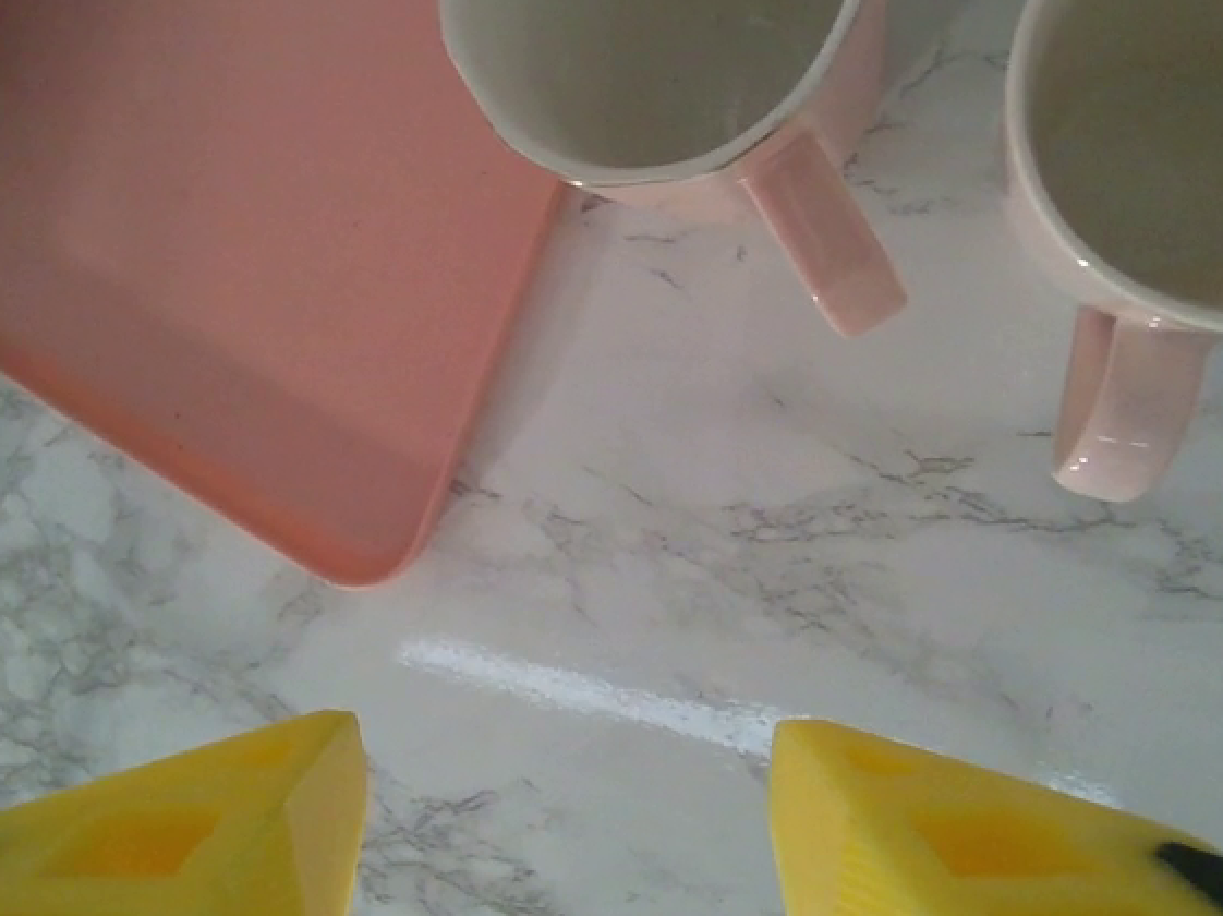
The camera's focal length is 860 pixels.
With the gripper at the image centre, which of its sides is less likely to bump the handle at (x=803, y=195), right or left?
Left.

If the robot shifts sideways to the camera's right, does it go toward or away from the handle?
Toward.

